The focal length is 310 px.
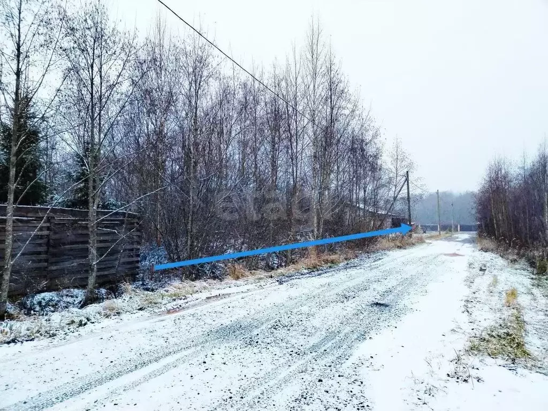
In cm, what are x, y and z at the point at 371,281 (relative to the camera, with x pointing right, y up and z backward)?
(267, -210, -855)

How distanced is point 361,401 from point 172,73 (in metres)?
10.6

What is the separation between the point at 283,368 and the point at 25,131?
6049 millimetres

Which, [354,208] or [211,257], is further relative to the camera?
[354,208]

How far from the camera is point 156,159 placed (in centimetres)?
1005

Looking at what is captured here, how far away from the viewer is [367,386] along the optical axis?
3.13 meters

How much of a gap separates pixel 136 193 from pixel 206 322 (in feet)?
23.3

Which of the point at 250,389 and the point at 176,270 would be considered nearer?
the point at 250,389

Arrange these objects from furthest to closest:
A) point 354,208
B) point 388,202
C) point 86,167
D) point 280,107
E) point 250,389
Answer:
point 388,202 > point 354,208 > point 280,107 > point 86,167 > point 250,389

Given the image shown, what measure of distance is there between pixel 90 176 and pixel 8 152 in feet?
7.95

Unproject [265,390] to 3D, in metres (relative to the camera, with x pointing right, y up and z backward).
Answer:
(-0.08, -1.80, -3.04)

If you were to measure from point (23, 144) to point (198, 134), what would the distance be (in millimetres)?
4816

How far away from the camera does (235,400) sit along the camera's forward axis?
2.86 m

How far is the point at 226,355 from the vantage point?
384 cm

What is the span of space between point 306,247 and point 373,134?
9.50 metres

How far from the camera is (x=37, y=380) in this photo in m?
3.19

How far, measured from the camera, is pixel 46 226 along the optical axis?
747cm

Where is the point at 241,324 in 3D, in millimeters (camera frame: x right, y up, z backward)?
(-528, -1910, -4988)

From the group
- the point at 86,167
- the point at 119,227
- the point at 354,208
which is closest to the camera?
the point at 86,167

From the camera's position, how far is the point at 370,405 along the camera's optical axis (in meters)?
2.79

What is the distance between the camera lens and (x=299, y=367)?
11.6 feet

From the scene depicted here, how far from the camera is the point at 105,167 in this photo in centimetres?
757
